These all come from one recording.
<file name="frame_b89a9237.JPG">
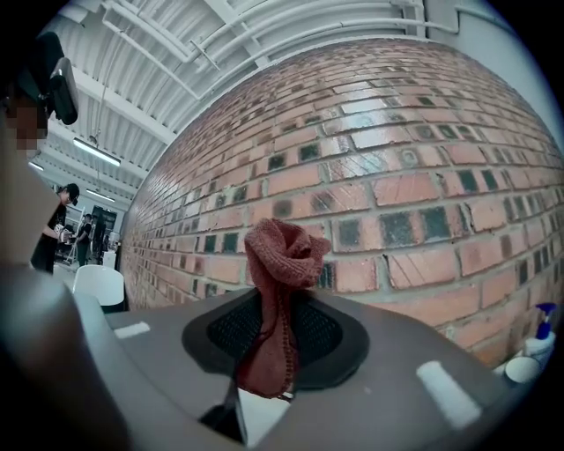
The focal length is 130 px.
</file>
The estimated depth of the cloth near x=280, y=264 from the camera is 3.1 inches.
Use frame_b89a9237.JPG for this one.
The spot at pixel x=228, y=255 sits 11.3 inches from the camera.
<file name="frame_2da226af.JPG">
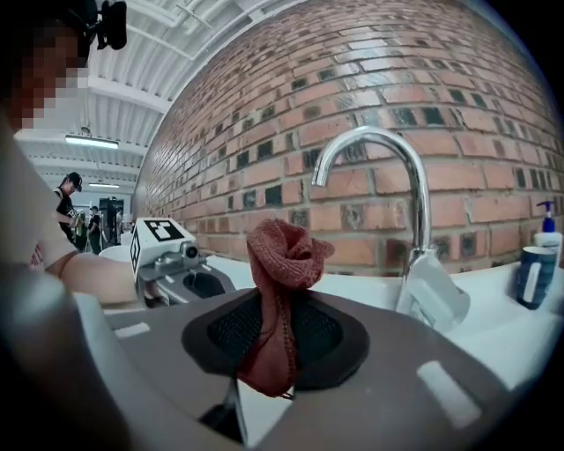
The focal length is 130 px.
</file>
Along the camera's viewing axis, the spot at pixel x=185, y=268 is 6.2 inches out.
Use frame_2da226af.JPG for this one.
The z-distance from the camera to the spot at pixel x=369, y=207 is 8.1 inches.
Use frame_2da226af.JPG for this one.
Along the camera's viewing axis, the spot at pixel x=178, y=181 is 24.2 inches out.
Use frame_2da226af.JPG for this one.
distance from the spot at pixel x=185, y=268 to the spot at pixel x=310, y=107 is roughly 15.7 inches
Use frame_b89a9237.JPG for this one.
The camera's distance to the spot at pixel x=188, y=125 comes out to 46.7 inches.
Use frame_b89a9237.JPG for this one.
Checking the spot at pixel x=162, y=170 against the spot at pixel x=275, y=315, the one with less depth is the spot at pixel x=275, y=315.
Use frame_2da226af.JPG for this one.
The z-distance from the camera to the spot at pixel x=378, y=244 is 7.8 inches.
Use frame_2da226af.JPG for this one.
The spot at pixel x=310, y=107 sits 9.8 inches from the camera.
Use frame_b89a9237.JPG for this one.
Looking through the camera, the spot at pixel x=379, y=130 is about 8.1 inches away.
